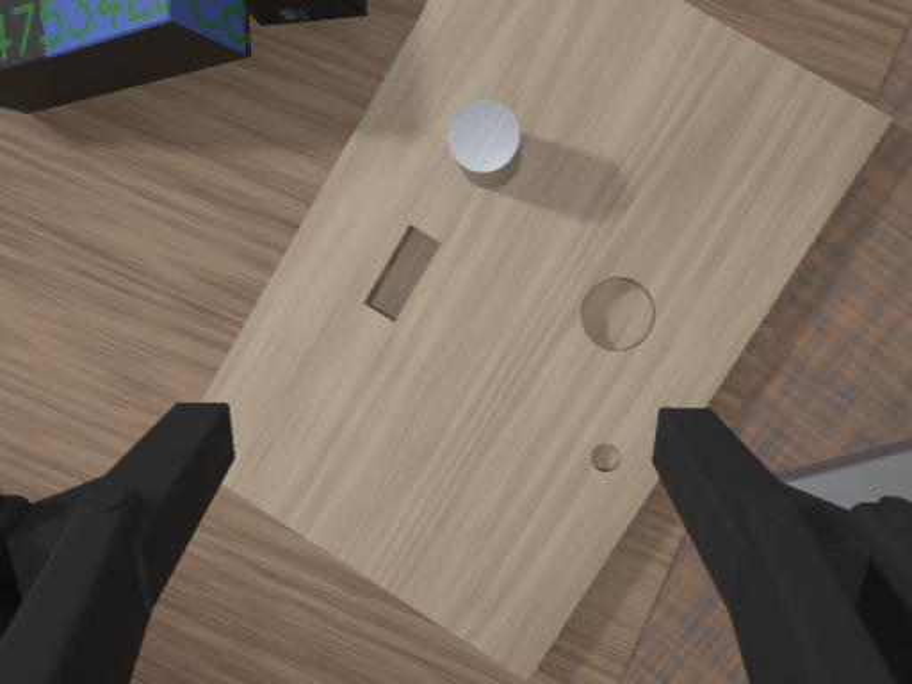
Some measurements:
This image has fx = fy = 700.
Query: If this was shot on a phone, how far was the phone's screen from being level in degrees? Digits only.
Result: 7
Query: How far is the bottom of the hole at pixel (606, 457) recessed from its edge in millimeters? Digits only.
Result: 4
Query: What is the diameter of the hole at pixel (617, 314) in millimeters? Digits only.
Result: 20
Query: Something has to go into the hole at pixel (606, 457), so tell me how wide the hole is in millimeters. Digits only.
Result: 8
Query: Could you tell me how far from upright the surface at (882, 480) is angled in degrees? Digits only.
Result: 90
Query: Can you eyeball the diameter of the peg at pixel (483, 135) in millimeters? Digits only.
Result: 17
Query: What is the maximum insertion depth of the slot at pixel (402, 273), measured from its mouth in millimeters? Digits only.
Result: 9
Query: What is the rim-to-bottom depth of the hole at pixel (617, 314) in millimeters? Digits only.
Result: 6
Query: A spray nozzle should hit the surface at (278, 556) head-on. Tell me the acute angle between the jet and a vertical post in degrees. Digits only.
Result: 0
